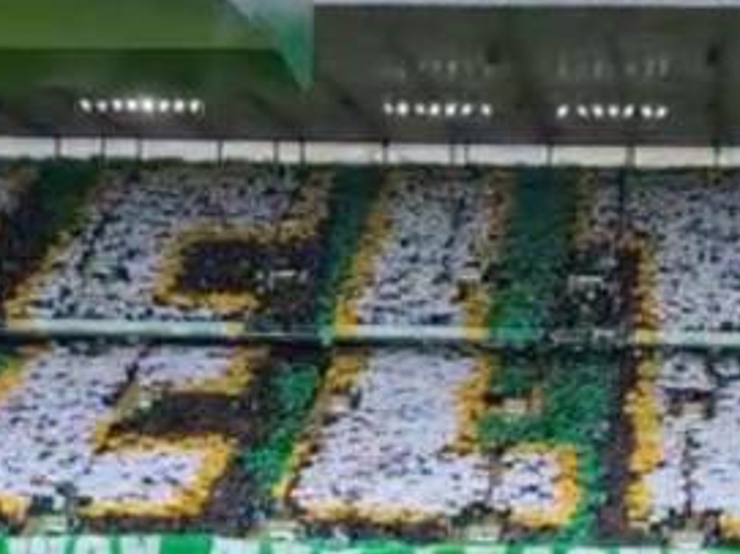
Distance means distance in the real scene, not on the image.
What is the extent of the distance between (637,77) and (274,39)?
60.2 meters

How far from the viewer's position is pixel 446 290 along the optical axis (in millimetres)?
72942

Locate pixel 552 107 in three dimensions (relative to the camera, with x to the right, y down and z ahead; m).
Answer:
(6.34, -5.85, 72.30)

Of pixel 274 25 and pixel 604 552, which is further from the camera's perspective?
pixel 604 552

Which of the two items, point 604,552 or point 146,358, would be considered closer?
point 604,552

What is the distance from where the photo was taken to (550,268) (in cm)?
7395

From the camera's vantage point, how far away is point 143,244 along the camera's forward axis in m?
77.1

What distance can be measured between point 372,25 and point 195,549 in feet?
51.3

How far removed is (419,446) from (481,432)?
219 cm

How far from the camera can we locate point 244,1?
7.16m

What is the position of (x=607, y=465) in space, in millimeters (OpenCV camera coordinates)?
(7302, 5789, 63758)

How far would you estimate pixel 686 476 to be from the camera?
62.7 m

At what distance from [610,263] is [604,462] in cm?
1201

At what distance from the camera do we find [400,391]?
69209 mm

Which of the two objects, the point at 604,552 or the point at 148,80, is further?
the point at 604,552

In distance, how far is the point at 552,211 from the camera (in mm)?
78084

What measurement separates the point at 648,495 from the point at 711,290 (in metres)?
12.4

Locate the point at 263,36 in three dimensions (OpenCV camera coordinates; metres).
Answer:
(-0.36, -0.82, 7.17)

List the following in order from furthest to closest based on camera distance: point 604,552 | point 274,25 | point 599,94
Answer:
point 599,94 → point 604,552 → point 274,25

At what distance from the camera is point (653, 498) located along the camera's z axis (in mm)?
61624

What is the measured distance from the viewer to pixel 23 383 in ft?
233

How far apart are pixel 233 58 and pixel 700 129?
231ft

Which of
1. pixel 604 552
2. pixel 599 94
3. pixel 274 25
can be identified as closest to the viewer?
pixel 274 25
